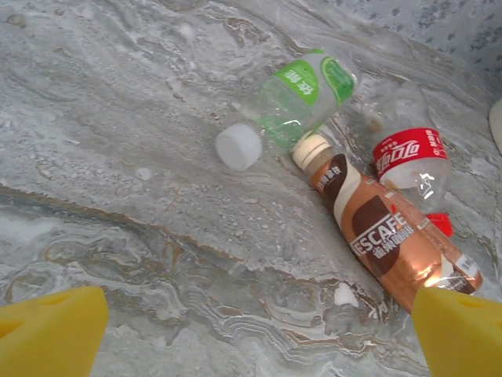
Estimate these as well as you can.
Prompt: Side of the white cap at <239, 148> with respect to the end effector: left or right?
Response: The white cap at <239, 148> is positioned to the gripper's left.

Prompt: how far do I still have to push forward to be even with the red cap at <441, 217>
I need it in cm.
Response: Moving straight along its axis, the tool tip reaches the level of the red cap at <441, 217> after 15.2 cm.

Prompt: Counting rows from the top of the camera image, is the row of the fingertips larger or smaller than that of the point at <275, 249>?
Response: The row number is larger for the fingertips.

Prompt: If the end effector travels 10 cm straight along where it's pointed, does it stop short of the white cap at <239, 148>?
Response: yes

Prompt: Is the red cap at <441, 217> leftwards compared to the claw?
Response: no

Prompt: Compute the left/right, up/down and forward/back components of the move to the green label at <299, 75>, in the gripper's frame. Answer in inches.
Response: The hand-frame displacement from the fingertips to the green label at <299, 75> is 1.3 in right, 1.9 in up and 7.7 in forward.

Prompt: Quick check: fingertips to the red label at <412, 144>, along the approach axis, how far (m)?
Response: For the fingertips to be even with the red label at <412, 144>, the arm must advance 0.190 m.

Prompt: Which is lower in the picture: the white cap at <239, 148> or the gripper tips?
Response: In the picture, the gripper tips appear lower than the white cap at <239, 148>.

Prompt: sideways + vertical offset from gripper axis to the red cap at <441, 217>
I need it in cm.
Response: In the gripper's own frame, pointing the fingers straight at the red cap at <441, 217> calls for a shift of 15.3 cm right and 6.0 cm down.

